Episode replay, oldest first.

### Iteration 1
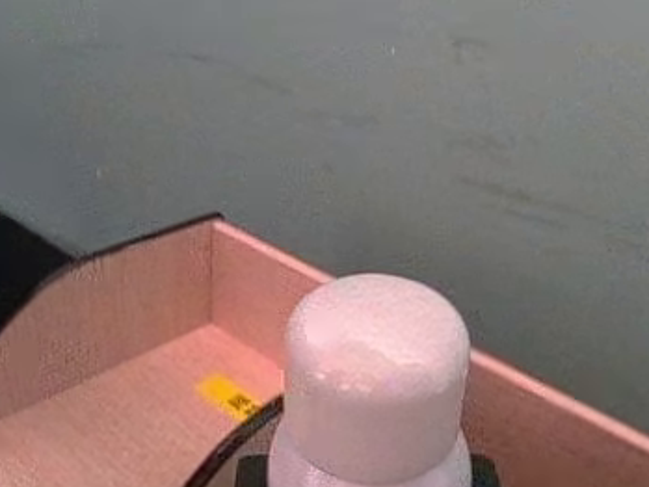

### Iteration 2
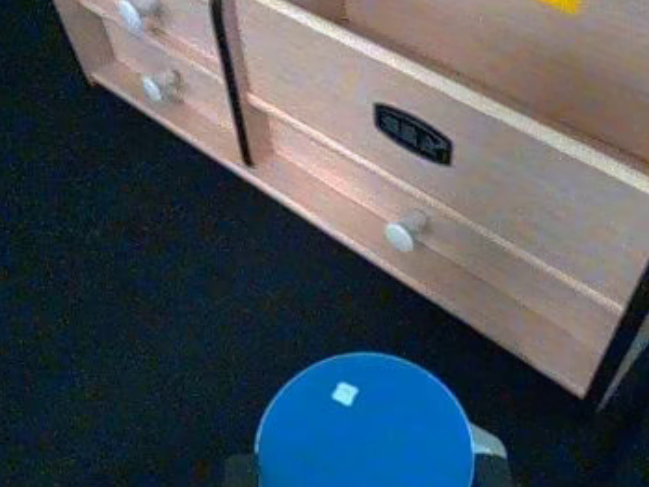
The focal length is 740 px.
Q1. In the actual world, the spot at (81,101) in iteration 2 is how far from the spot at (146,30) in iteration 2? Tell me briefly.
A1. Roughly 7.1 centimeters.

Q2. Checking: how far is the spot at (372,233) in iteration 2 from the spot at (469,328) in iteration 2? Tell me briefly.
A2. About 5.2 centimeters, straight-line.

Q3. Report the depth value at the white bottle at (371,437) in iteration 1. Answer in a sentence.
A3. I'd estimate 12.5 centimeters.

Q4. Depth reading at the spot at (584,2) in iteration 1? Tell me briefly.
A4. Close to 27.2 centimeters.

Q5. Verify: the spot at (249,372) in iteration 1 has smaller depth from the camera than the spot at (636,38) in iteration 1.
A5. No.

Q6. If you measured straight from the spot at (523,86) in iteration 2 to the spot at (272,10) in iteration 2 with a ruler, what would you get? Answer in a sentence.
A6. They're about 9.3 centimeters apart.

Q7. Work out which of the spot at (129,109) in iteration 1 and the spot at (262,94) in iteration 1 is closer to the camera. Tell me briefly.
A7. The spot at (262,94) in iteration 1, I think.

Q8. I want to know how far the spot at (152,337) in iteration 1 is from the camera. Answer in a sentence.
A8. Its depth is about 32.6 centimeters.

